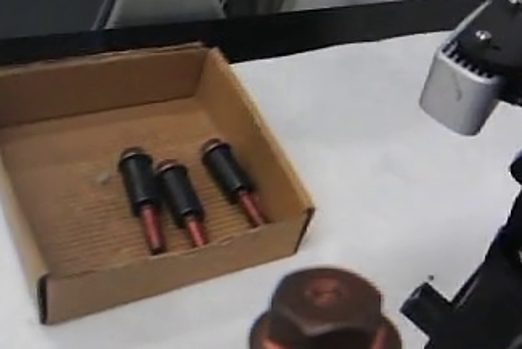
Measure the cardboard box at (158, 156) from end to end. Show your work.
Actual span ≈ 15.9 cm
Opposite edges: (1, 203), (265, 125)
Span in pixels = √((265 - 1)² + (203 - 125)²) = 275 px
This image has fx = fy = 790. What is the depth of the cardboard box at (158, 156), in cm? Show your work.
Depth = focal length × actual span / span in pixels = 790 × 15.9 / 275 = 45.7 cm
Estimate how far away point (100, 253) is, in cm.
44.5
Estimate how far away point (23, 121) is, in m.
0.496
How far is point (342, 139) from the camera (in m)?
0.558
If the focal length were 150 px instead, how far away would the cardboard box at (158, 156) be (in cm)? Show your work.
Depth = focal length × actual span / span in pixels = 150 × 15.9 / 275 = 8.7 cm
